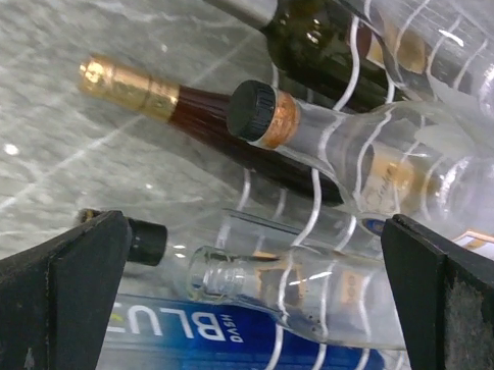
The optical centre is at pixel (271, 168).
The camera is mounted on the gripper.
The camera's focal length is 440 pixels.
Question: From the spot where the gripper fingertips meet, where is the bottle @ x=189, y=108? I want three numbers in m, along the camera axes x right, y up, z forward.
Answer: (-0.052, 0.060, 0.160)

